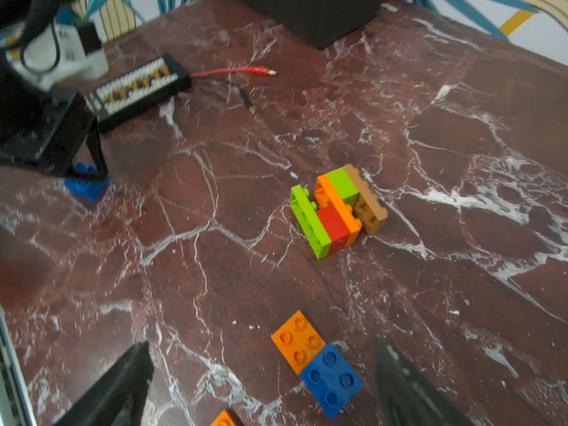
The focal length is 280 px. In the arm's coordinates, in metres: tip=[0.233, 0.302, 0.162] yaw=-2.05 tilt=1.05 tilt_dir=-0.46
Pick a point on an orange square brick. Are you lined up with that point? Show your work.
Orange square brick: pixel (298, 341)
Spot straight below the gripper: (264, 379)
Offset right in the picture ≈ 0.028 m
Offset up in the picture ≈ 0.025 m
Picture right, in the arm's axes = (cos(yaw), sin(yaw)) = (cos(-2.05), sin(-2.05)) = (-0.461, -0.887)
Picture up, in the arm's axes = (-sin(yaw), cos(yaw)) = (0.887, -0.461)
Move = offset right × picture right + offset up × picture up = 0.028 × (-0.461, -0.887) + 0.025 × (0.887, -0.461) = (0.009, -0.036) m
Target = tip + move = (0.233, 0.302) + (0.009, -0.036) = (0.242, 0.266) m
Distance to move = √(0.009² + (-0.036)²) = 0.037 m
Lined up (within 0.02 m)? 0.037 ≥ 0.02, so no
